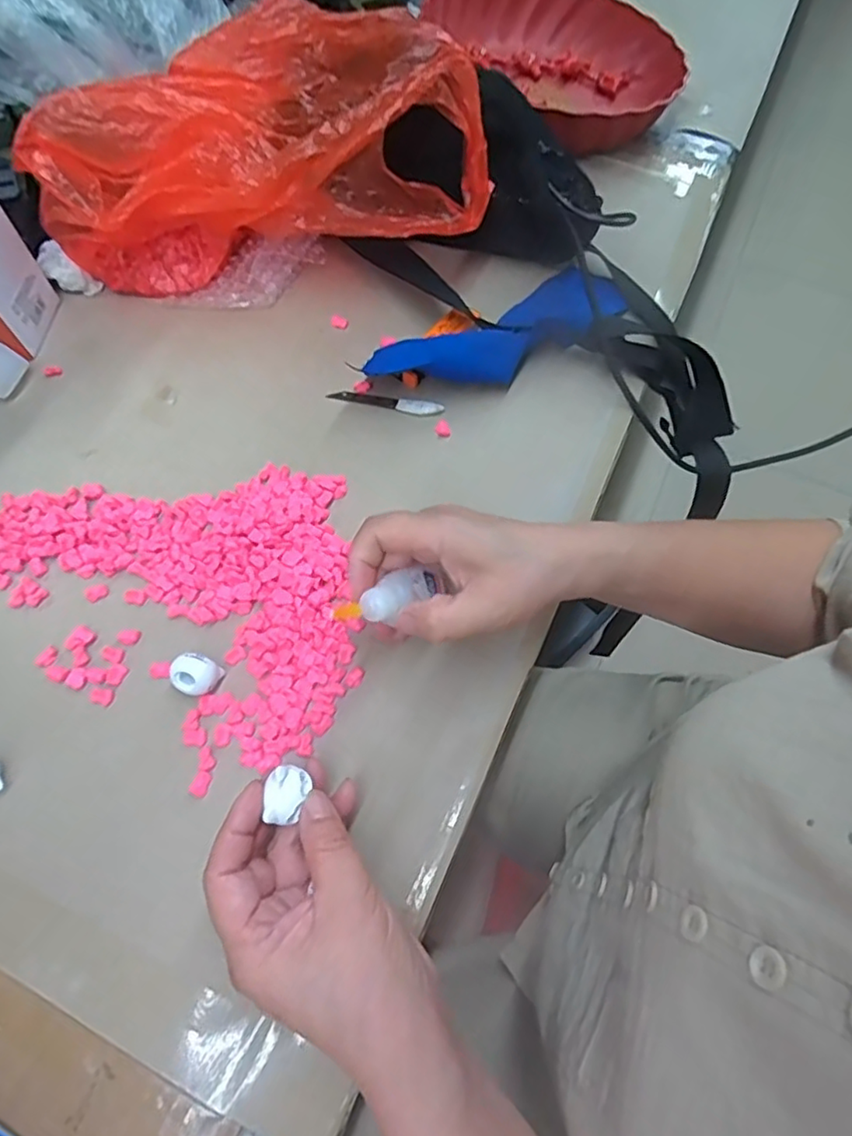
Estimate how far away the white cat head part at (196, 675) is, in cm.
33.8
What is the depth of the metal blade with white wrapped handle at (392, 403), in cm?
43.0
